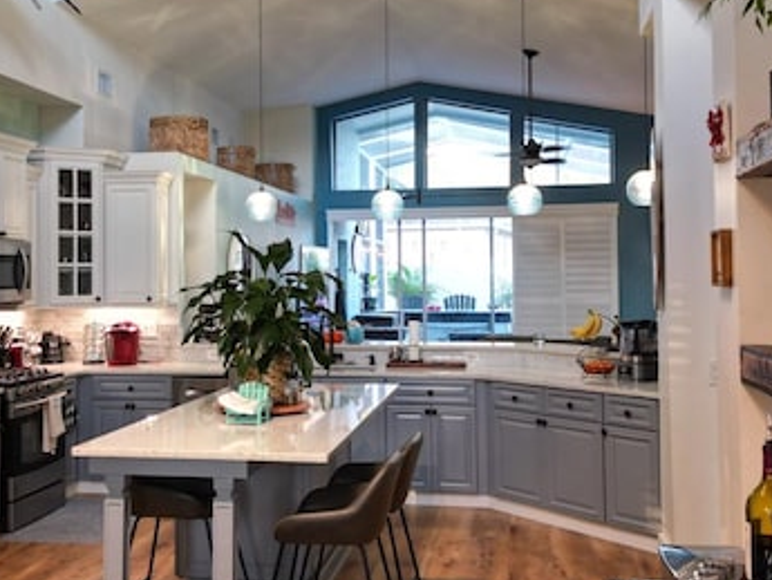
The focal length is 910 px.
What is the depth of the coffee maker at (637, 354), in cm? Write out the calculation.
Opposite edges: (637, 319), (637, 381)
Physical size: about 36.8 cm
Apparent size = 381 - 319 = 62 px
Depth = focal length * physical size / apparent size = 910 * 36.8 / 62 = 540.1 cm
